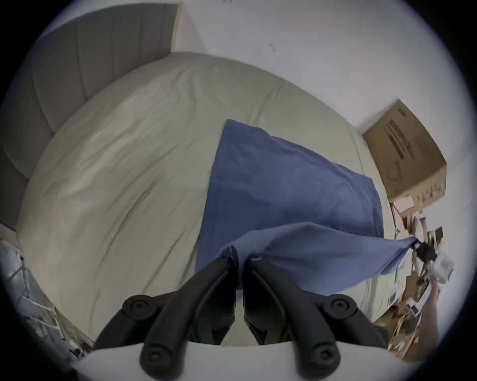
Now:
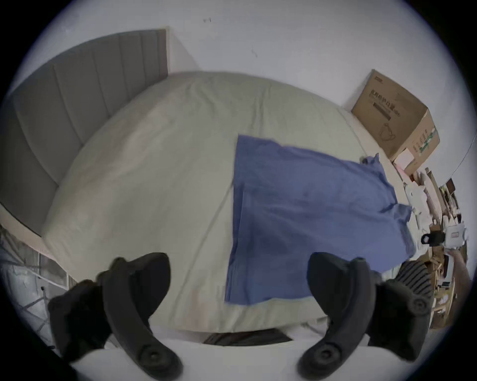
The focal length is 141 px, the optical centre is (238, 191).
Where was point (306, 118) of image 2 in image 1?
[312, 139]
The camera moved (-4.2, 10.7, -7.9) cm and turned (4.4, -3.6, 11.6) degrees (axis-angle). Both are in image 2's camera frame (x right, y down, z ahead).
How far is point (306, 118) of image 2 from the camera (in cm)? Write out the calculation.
Match in image 1: (312, 139)
Lens distortion: too large to triangulate
Depth ≈ 47.1 cm
